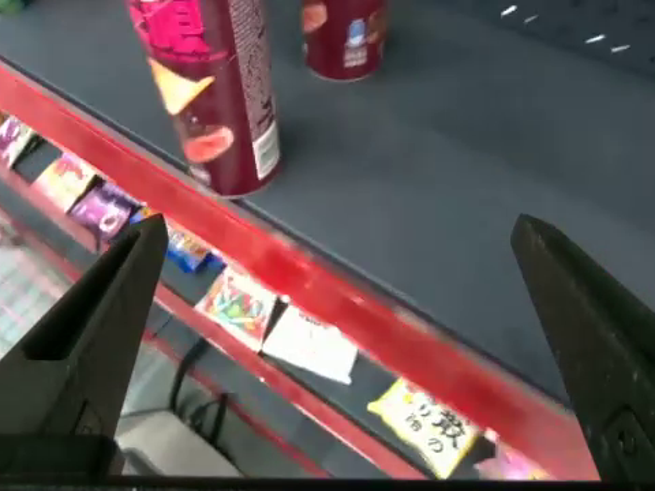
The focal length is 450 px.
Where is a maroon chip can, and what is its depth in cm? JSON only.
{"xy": [202, 34], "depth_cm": 19.2}
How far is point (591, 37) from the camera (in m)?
0.367
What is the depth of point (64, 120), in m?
0.369
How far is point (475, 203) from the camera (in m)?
0.292
